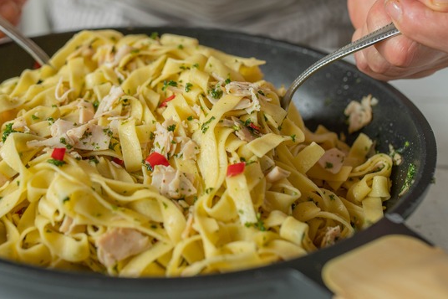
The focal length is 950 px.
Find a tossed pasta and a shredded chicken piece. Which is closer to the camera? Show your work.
Tossed pasta: pixel (141, 164), depth ≈ 46.4 cm
Shredded chicken piece: pixel (120, 244), depth ≈ 42.1 cm
Comparison: 42.1 < 46.4
Closer to the camera: shredded chicken piece
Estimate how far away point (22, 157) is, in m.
0.463
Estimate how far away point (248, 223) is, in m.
0.426
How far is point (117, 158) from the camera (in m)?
0.473
